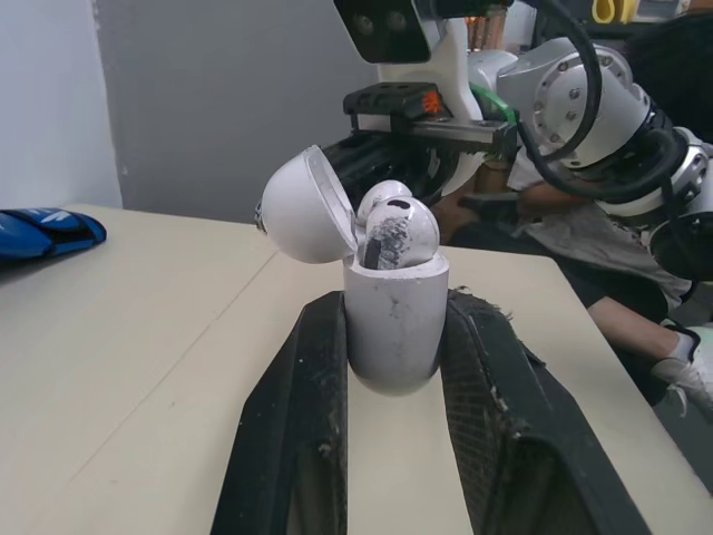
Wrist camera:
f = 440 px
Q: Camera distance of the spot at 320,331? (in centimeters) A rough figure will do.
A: 8 cm.
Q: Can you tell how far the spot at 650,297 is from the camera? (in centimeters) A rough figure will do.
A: 93 cm.
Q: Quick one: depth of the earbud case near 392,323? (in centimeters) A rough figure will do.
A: 8 cm.
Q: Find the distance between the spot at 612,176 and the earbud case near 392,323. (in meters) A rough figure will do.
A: 0.26 m.
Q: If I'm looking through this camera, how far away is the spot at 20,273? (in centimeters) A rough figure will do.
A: 52 cm.
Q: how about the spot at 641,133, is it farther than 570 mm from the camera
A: No.
